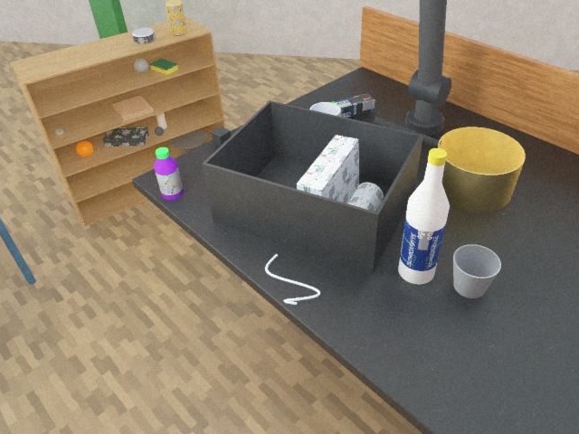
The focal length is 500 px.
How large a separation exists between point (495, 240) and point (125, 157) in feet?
5.82

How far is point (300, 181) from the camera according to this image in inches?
41.37

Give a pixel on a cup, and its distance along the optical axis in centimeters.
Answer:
(476, 266), 102.4 centimeters

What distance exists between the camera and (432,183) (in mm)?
885

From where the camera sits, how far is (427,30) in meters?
1.23

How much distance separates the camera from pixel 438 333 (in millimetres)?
942

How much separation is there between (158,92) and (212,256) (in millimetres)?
783

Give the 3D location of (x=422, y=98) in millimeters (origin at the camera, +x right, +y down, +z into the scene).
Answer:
(369, -329, 1381)

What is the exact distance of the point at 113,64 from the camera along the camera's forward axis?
2.12m

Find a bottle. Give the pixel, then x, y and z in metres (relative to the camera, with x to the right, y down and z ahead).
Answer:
[425,223], at (0.251, 0.013, 0.921)

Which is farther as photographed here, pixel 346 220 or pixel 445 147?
pixel 445 147

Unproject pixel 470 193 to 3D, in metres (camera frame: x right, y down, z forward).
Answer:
(0.421, -0.053, 1.155)

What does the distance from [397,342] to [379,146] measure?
48.7 centimetres

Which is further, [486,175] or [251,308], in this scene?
[251,308]

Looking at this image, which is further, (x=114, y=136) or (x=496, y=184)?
(x=114, y=136)

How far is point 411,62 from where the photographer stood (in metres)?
1.62

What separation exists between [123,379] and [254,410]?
1.478 feet

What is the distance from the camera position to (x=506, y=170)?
125.7 cm

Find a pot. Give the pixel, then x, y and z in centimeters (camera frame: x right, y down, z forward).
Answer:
[476,158], at (49.1, -15.3, 130.6)

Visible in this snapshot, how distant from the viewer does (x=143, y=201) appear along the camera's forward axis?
2331 millimetres
